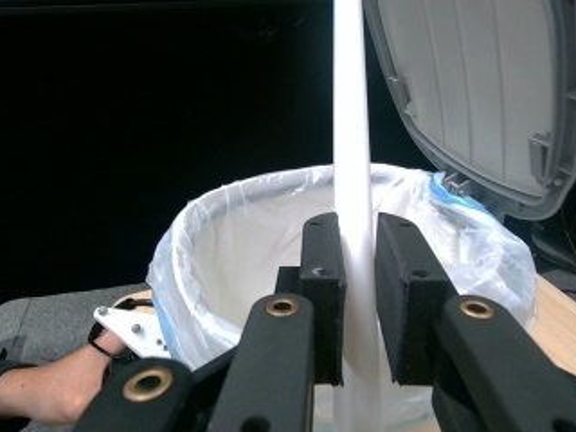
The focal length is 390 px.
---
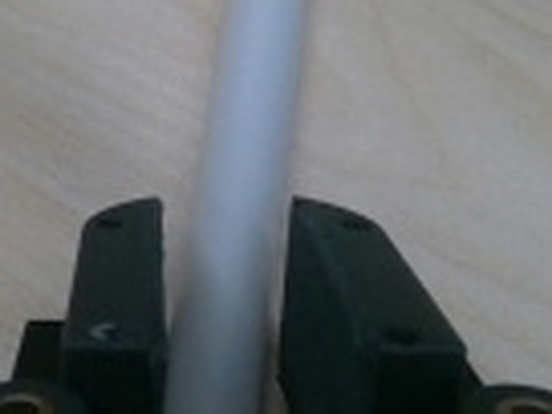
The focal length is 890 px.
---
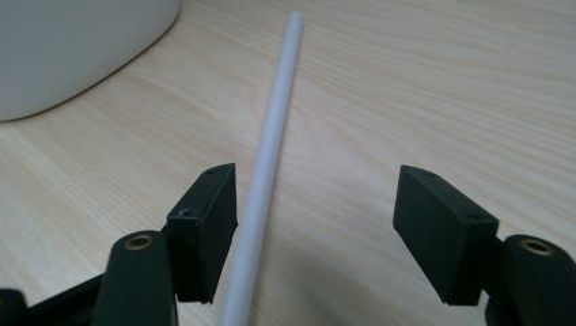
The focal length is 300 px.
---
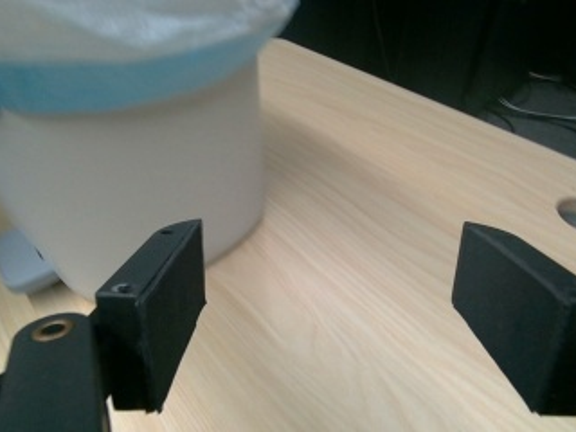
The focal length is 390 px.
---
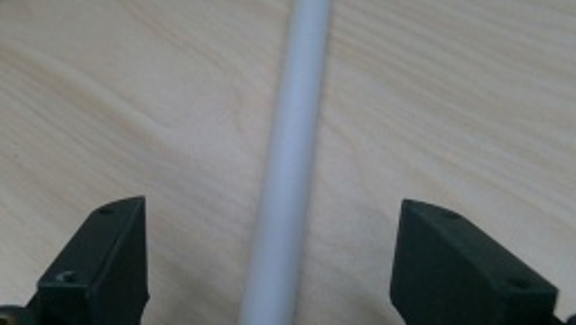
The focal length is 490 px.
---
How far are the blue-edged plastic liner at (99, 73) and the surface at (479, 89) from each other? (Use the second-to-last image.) 163.5 centimetres
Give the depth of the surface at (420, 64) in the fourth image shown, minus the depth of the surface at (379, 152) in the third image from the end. 134.2 centimetres
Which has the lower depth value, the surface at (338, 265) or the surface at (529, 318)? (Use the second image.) The surface at (338, 265)
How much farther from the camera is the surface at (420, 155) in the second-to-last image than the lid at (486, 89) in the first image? 19.6 centimetres
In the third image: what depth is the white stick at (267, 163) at 15.3 centimetres
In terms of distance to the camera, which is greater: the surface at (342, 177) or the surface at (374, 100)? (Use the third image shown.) The surface at (374, 100)
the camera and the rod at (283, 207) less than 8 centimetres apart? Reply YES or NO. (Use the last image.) NO
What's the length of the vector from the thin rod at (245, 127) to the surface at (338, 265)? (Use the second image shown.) 4.7 centimetres
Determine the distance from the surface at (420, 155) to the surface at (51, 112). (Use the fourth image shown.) 34.5 centimetres
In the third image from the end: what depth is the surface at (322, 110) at 18.0 centimetres
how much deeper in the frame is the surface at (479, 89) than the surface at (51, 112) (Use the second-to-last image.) 133.4 centimetres
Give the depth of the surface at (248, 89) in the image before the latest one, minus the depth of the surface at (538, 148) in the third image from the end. 8.9 centimetres
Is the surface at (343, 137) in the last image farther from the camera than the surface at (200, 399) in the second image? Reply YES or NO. YES
